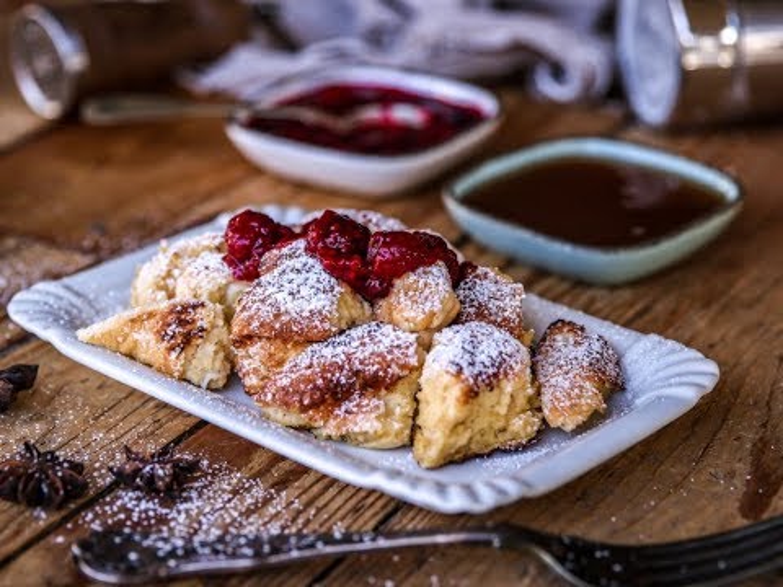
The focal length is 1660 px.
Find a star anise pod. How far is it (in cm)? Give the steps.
Location: (155, 470)
Edge pixels: (110, 470), (199, 468)
Span in pixels = √((199 - 110)² + (470 - 468)²) = 89 px
Physical span ≈ 2.6 cm
Distance from the camera = focal length · physical span / span in pixels = 1660 · 2.6 / 89 = 48.5 cm
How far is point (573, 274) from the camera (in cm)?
60.4
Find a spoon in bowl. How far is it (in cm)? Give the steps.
Location: (243, 111)
Edge pixels: (84, 108), (426, 118)
Span in pixels = √((426 - 84)² + (118 - 108)²) = 342 px
Physical span ≈ 16.0 cm
Distance from the camera = focal length · physical span / span in pixels = 1660 · 16.0 / 342 = 77.7 cm
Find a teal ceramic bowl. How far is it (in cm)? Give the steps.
Location: (591, 255)
Edge pixels: (447, 209), (738, 212)
Span in pixels = √((738 - 447)² + (212 - 209)²) = 291 px
Physical span ≈ 10.6 cm
Distance from the camera = focal length · physical span / span in pixels = 1660 · 10.6 / 291 = 60.5 cm
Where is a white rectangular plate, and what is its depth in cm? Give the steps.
Location: (390, 472)
Edge pixels: (13, 320), (689, 408)
Span in pixels = √((689 - 13)² + (408 - 320)²) = 682 px
Physical span ≈ 19.8 cm
Distance from the camera = focal length · physical span / span in pixels = 1660 · 19.8 / 682 = 48.2 cm
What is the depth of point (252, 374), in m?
0.500
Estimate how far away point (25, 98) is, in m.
0.828
